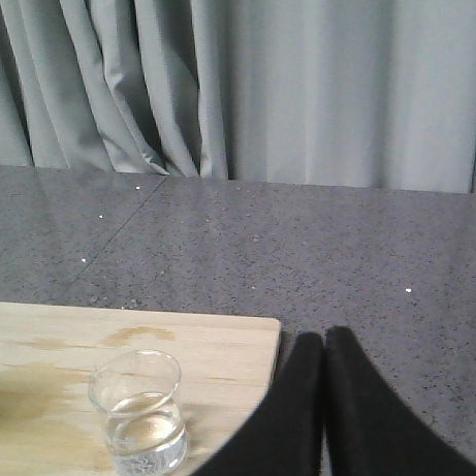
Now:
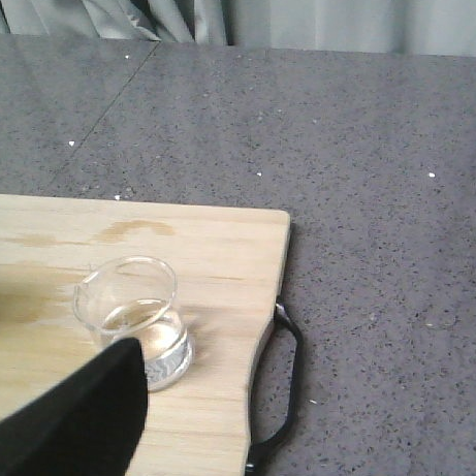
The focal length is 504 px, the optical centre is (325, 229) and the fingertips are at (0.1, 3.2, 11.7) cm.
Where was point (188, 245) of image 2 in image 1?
[187, 349]
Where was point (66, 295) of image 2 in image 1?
[72, 393]
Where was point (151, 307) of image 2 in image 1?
[154, 399]
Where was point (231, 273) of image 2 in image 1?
[226, 374]
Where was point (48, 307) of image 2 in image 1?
[54, 404]
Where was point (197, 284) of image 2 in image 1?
[194, 384]
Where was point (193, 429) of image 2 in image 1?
out of view
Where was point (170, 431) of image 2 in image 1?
out of view
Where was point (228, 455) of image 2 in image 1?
out of view
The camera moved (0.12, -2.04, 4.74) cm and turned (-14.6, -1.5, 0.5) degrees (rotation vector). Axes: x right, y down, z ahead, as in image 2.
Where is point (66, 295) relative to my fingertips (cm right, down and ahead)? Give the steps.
Match in image 1: (72, 393)
Lens distortion: small
Without the rotation = (72, 393) rotated by (14.6, 1.5, -0.5) degrees = (101, 260)
Disparity in x = 101 − 66 = 35 px
Pixels from centre = 101 − 325 = -224 px
Depth = (focal length × move right − pixels from centre × move ahead) / disparity = (504 × 0.12 − (-224) × 4.74) / 35 = (60.48 − (-1061.76)) / 35 = 1122.24 / 35 = 32.1 cm
Right of the camera ≈ -16.3 cm
Down from the camera ≈ 4.1 cm
Offset = (right, down, depth) − fingertips = (-16.3, 4.1, 32.1) − (0.1, 3.2, 11.7) = (-16.4, 0.9, 20.4) cm
If I closed now, would that point be between the fingertips? no
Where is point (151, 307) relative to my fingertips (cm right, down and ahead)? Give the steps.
Match in image 1: (154, 399)
Lens distortion: small
Without the rotation = (154, 399) rotated by (14.6, 1.5, -0.5) degrees = (178, 265)
Disparity in y = 265 − 307 = -42 px
Pixels from centre = 265 − 229 = 36 px
Depth = (focal length × move down − pixels from centre × move ahead) / disparity = (504 × (-2.04) − 36 × 4.74) / (-42) = (-1028.16 − 170.64) / (-42) = -1198.8 / (-42) = 28.5 cm
Right of the camera = (x − centre x) × depth / focal length = (151 − 325) × 28.5 / 504 = -9.8 cm
Down from the camera = (y − centre y) × depth / focal length = (307 − 229) × 28.5 / 504 = 4.4 cm
Offset = (right, down, depth) − fingertips = (-9.8, 4.4, 28.5) − (0.1, 3.2, 11.7) = (-9.9, 1.2, 16.8) cm
If I closed now, would that point be between the fingertips? no
